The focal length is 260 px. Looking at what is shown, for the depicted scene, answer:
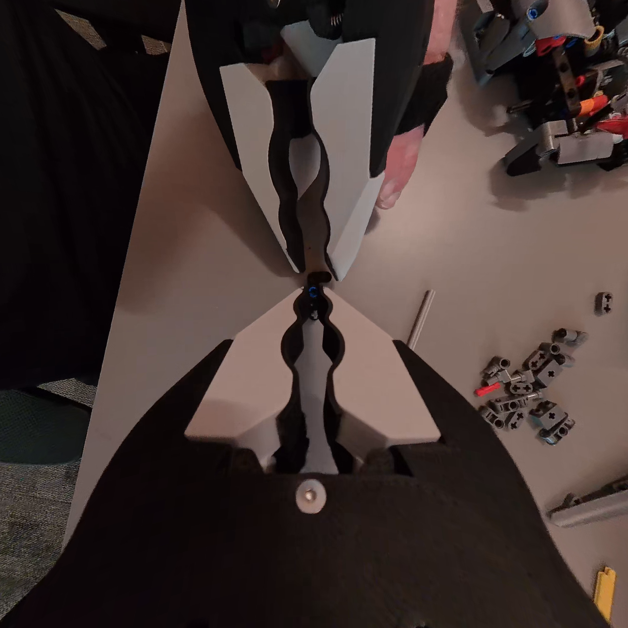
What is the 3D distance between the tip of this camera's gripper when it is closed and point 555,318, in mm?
170

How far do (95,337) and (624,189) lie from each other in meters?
0.42

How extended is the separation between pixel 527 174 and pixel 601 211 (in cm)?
5.8

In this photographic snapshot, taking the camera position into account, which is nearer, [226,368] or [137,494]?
[137,494]

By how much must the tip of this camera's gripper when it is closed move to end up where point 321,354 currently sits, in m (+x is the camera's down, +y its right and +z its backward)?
(0.042, 0.004, -0.024)

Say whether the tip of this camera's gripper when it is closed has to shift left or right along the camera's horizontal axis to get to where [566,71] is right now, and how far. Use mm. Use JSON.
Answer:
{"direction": "right", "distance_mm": 150}

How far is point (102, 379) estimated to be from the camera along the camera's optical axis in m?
0.17

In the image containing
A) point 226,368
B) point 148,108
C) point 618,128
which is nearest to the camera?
point 226,368

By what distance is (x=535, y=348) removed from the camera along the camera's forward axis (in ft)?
0.59

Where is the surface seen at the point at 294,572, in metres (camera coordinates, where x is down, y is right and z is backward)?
(0.040, -0.003, -0.041)

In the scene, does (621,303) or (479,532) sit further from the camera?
(621,303)

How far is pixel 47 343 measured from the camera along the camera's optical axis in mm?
198

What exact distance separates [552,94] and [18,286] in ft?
1.15

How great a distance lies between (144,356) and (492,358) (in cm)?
23.3

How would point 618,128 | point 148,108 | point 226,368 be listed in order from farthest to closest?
point 148,108 > point 618,128 > point 226,368

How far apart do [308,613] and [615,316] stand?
260 millimetres

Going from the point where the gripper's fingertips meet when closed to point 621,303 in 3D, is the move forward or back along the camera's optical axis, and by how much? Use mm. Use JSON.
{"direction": "forward", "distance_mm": 31}

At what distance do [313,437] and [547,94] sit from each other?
10.34 inches

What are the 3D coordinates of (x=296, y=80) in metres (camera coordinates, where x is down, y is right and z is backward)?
(-0.106, -0.008, -0.120)

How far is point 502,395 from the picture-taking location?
0.18m

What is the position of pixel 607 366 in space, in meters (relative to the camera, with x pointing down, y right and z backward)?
(0.037, 0.203, -0.183)

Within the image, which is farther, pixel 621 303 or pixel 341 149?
pixel 621 303

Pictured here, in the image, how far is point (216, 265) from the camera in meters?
0.17

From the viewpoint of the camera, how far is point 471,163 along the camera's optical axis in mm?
182

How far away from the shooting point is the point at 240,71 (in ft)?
0.35

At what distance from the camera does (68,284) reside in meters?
0.19

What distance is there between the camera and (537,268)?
7.17 inches
